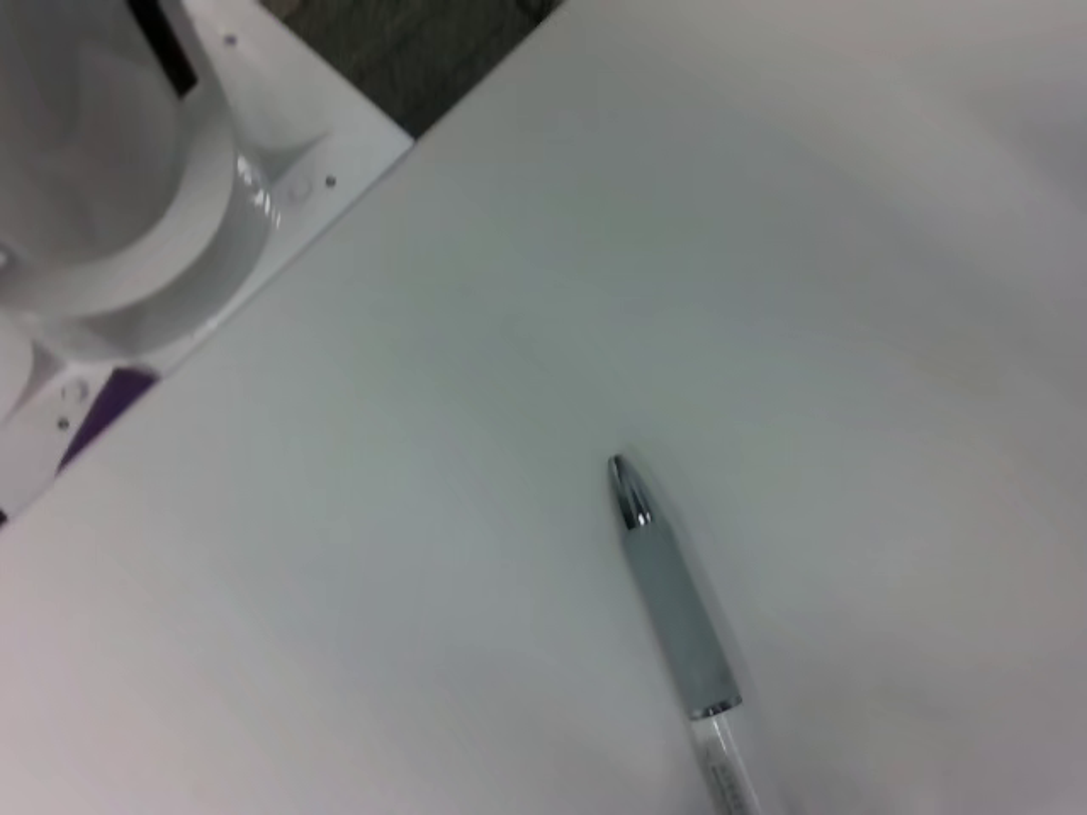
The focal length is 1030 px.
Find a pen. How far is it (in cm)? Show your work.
Location: (704, 678)
Edge pixels: (661, 646), (712, 628)
Size in pixels = √((712 - 661)² + (646 - 628)²) = 54 px
Physical size ≈ 1.1 cm
Depth = focal length · physical size / size in pixels = 1030 · 1.1 / 54 = 21.0 cm
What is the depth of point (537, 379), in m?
0.226
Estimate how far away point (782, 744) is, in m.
0.207
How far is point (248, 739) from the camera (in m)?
0.204
